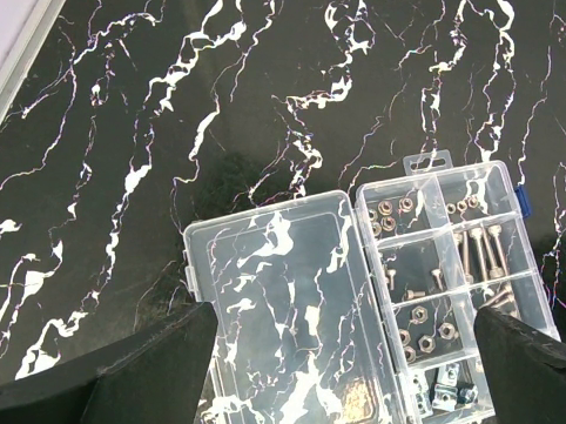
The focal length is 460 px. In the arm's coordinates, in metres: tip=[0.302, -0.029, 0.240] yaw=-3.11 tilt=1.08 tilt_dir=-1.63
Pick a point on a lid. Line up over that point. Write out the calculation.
Lid: pixel (304, 374)
Going straight down, the gripper lands at: (297, 342)
Error right in the picture: about 0.007 m
Error up in the picture: about -0.025 m
Picture right, in the arm's axes = (cos(yaw), sin(yaw)) = (cos(-3.11), sin(-3.11)) = (-1.000, -0.032)
Picture up, in the arm's axes = (-sin(yaw), cos(yaw)) = (0.032, -1.000)
Move = error right * picture right + error up * picture up = 0.007 * (-1.000, -0.032) + (-0.025) * (0.032, -1.000) = (-0.008, 0.025) m
Goal = tip + move = (0.302, -0.029) + (-0.008, 0.025) = (0.294, -0.004) m
Length of the move = sqrt((-0.008)^2 + 0.025^2) = 0.026 m
Lined up before moving (within 0.02 m)? 0.026 >= 0.02, so no
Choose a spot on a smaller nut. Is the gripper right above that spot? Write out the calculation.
Smaller nut: pixel (426, 343)
Going straight down, the gripper lands at: (297, 342)
Error right in the picture: about 0.109 m
Error up in the picture: about 0.001 m
Picture right, in the arm's axes = (cos(yaw), sin(yaw)) = (cos(-3.11), sin(-3.11)) = (-1.000, -0.032)
Picture up, in the arm's axes = (-sin(yaw), cos(yaw)) = (0.032, -1.000)
Move = error right * picture right + error up * picture up = 0.109 * (-1.000, -0.032) + 0.001 * (0.032, -1.000) = (-0.109, -0.004) m
Goal = tip + move = (0.302, -0.029) + (-0.109, -0.004) = (0.193, -0.033) m
Length of the move = sqrt((-0.109)^2 + (-0.004)^2) = 0.109 m
Lined up (within 0.02 m)? 0.109 >= 0.02, so no
